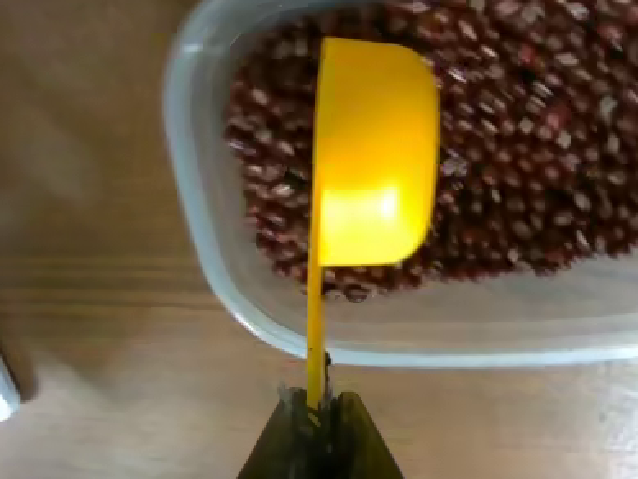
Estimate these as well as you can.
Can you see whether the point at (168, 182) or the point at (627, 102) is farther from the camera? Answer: The point at (168, 182)
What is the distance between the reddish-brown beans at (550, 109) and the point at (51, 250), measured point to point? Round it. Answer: Roughly 0.25 m
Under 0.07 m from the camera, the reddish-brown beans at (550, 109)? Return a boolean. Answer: False
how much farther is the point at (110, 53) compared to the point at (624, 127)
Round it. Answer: Roughly 0.08 m
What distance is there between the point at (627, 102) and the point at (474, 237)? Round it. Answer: Roughly 0.06 m
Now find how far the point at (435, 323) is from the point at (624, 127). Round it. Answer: Roughly 0.08 m
